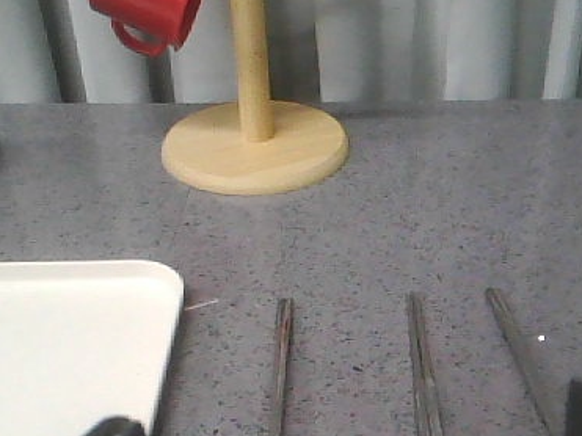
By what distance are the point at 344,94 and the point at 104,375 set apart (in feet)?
1.27

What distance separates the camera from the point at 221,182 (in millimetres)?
574

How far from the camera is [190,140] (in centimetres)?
62.6

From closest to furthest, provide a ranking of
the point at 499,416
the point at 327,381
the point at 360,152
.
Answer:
the point at 499,416 → the point at 327,381 → the point at 360,152

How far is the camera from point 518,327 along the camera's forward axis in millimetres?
431

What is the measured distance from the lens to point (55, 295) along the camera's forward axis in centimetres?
47.5

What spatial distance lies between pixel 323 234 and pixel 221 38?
0.27 meters

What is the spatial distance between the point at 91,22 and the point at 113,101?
7.2 centimetres

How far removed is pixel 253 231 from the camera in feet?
1.75

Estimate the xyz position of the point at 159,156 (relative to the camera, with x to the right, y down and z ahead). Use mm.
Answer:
(-105, -49, 633)

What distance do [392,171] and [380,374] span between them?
0.743ft

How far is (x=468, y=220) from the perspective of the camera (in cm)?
53.2

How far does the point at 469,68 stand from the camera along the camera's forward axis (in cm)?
69.0

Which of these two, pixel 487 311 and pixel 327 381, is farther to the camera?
pixel 487 311

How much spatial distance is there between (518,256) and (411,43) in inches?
10.92

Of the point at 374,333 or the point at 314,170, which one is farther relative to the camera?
the point at 314,170

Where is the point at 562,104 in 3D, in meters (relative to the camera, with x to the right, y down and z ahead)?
(0.245, -0.103, 0.691)

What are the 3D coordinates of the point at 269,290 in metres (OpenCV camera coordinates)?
(-0.013, 0.045, 0.472)

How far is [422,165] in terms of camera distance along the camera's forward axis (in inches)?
23.69

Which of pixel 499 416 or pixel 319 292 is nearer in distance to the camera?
pixel 499 416

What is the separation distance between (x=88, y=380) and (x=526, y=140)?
0.40 meters

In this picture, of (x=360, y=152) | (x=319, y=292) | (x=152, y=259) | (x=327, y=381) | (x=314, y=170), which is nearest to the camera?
(x=327, y=381)

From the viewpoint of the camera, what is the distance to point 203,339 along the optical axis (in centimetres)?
43.7
